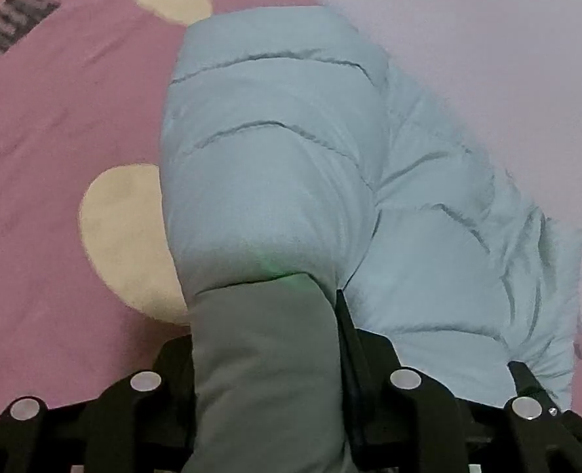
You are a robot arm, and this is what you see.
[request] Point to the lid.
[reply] I can't find the lid in this picture.
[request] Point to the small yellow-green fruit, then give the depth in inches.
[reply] I can't tell, because I don't see any small yellow-green fruit.
[request] At which pixel can you see the pale blue quilted puffer jacket, and how far away, in inches?
[reply] (277, 148), 4.5 inches
